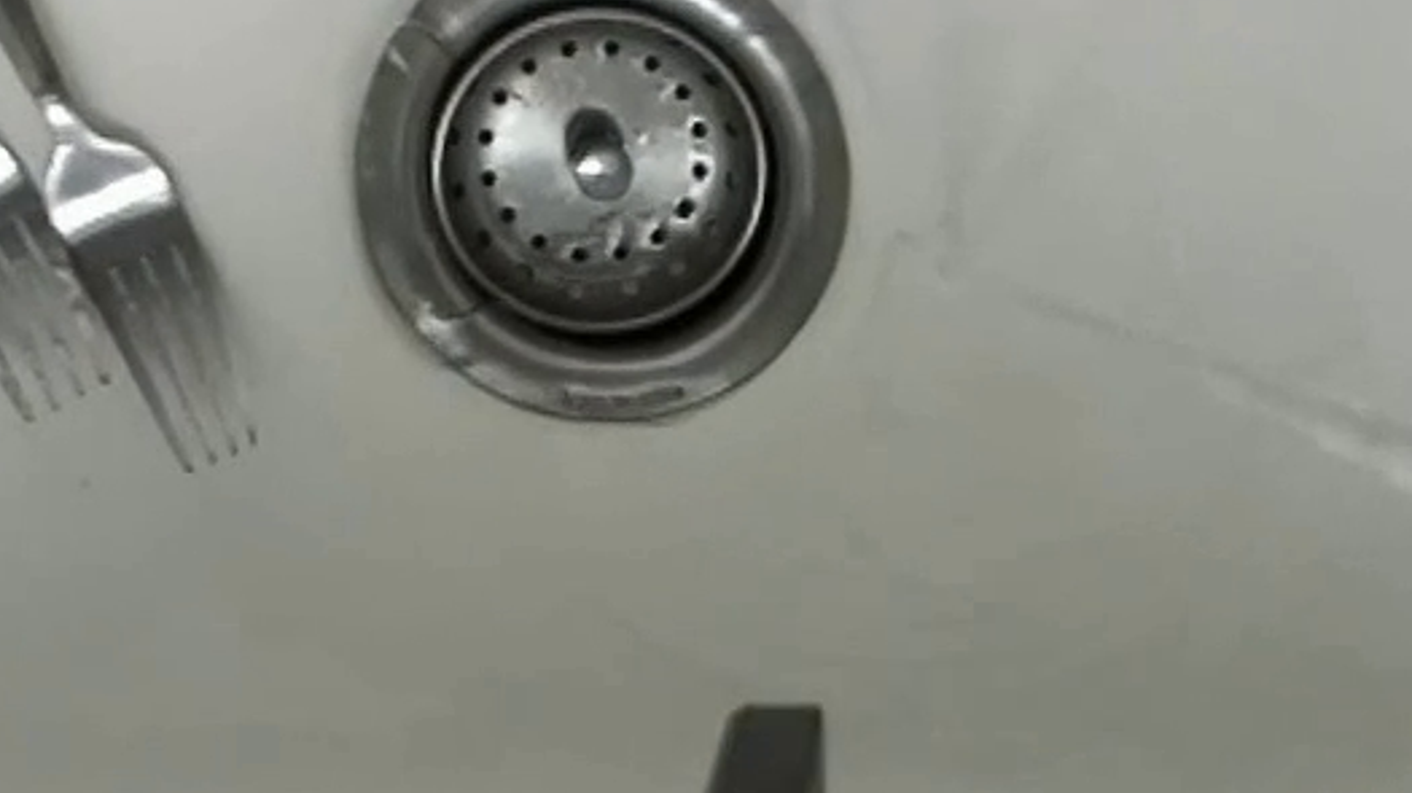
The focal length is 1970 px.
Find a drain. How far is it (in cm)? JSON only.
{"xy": [598, 151], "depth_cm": 46.3}
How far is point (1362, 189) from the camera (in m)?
0.50
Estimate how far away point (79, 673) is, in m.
0.46
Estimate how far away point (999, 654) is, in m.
0.51
